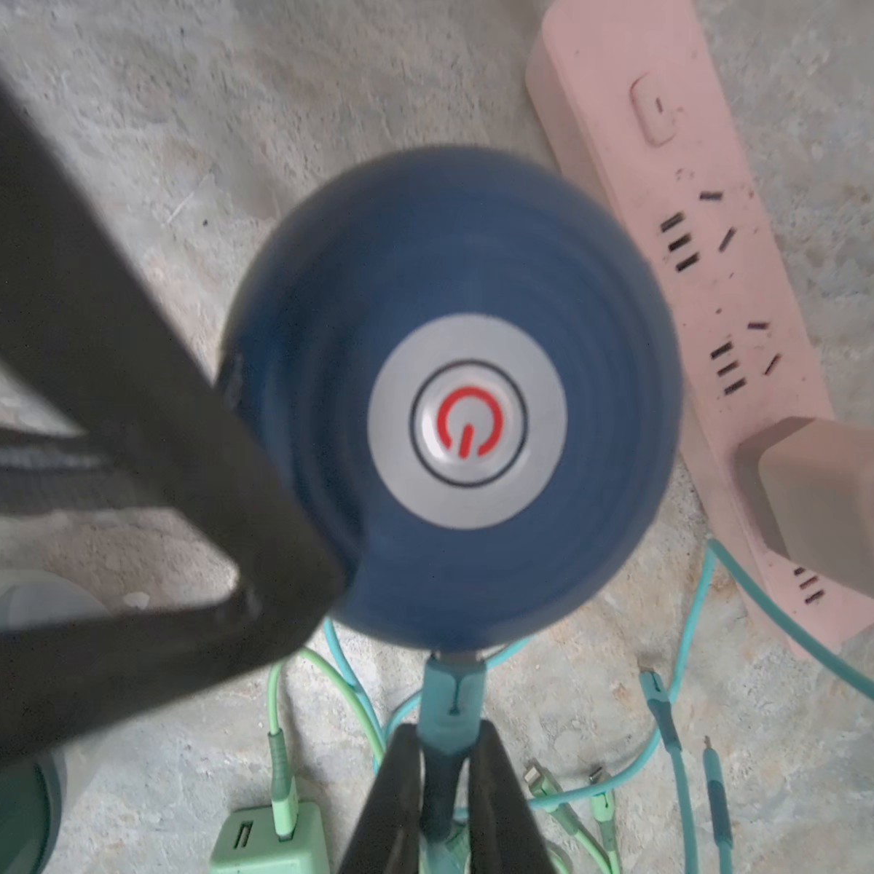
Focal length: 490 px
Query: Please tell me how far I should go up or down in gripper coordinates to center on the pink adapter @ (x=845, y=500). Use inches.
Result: up: 0.9 in
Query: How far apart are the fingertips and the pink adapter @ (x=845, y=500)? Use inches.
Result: approx. 4.7 in
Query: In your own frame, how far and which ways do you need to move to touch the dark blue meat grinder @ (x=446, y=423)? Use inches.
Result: right: 0.0 in, up: 2.4 in and forward: 0.1 in
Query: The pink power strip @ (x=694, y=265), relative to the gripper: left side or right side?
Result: right
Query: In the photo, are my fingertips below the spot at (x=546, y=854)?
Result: no
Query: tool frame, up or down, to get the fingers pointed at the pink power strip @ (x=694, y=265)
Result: up
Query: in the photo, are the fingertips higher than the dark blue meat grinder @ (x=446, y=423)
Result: no
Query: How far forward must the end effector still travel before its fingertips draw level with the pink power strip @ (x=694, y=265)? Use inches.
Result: approx. 4.2 in
